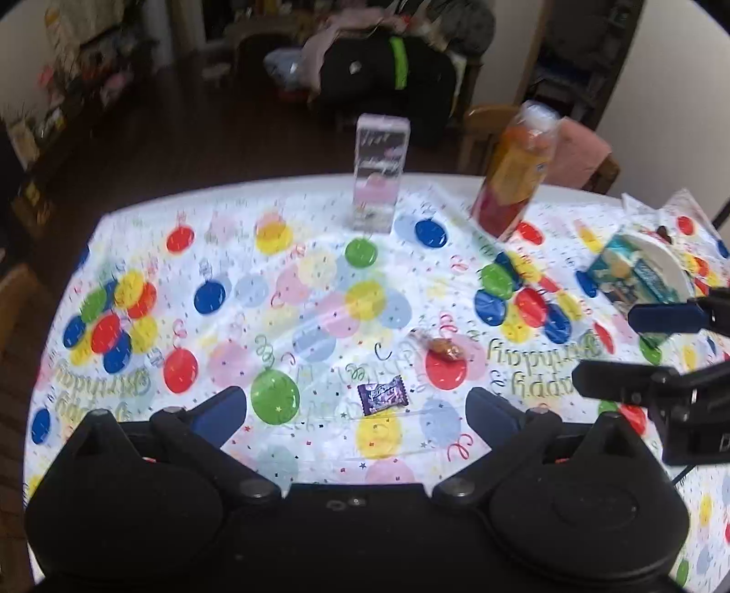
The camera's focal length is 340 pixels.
> From where the camera is, is the surface at (108,192) the more distant one compared to the surface at (480,365)?
(A) Yes
(B) No
A
> What's the depth to the surface at (369,95)?
(A) 321 mm
(B) 1481 mm
(C) 689 mm
B
> What distance separates the surface at (625,136) from the camera?
(A) 736 mm
(B) 3555 mm
(C) 335 mm
(D) 1618 mm
A
> Who's farther from the camera here, the surface at (471,328) or the surface at (436,230)?
(A) the surface at (471,328)
(B) the surface at (436,230)
B
